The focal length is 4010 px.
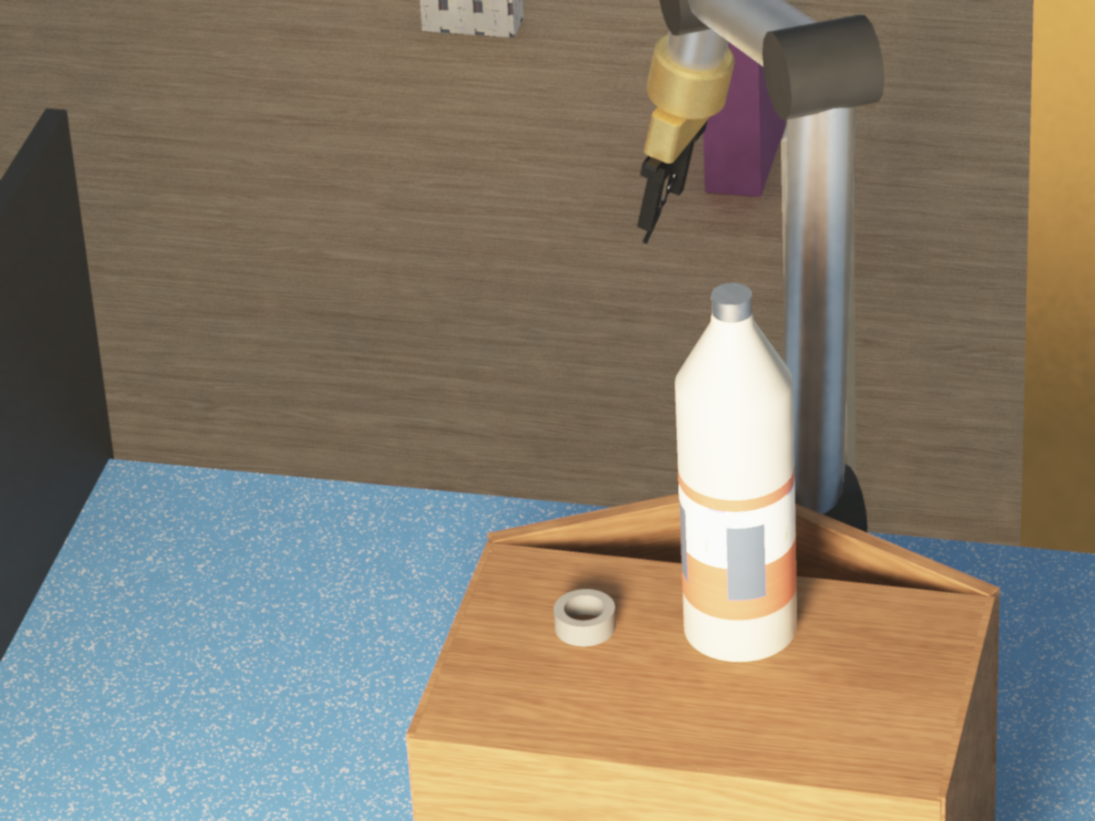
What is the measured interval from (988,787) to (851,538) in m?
0.232

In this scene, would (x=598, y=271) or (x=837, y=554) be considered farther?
(x=598, y=271)

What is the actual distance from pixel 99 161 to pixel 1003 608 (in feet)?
9.157

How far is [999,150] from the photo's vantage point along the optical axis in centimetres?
598.8

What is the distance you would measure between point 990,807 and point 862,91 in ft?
1.986

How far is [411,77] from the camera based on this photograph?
20.510 feet

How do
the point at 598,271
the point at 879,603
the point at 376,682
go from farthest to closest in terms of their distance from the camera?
the point at 598,271 → the point at 376,682 → the point at 879,603

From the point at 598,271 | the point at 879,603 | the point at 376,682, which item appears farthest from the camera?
the point at 598,271

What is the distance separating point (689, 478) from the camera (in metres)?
3.018

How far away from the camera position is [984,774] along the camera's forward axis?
10.487ft

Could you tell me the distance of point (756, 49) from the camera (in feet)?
10.620

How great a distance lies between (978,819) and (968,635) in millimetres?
173

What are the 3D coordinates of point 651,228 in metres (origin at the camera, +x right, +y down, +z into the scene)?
(0.096, -0.168, 3.689)

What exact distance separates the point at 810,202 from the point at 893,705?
16.37 inches

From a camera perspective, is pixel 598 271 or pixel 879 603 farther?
pixel 598 271

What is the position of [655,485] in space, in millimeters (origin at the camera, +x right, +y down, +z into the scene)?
(144, 100, 5335)

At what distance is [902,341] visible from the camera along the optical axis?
5.586 metres

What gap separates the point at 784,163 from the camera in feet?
16.236

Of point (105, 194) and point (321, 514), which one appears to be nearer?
point (321, 514)

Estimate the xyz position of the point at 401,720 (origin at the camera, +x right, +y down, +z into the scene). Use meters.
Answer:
(-0.128, 0.270, 3.490)

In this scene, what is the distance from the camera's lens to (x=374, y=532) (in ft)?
12.194

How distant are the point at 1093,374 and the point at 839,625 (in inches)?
56.12

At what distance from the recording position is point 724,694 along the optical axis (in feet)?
10.047
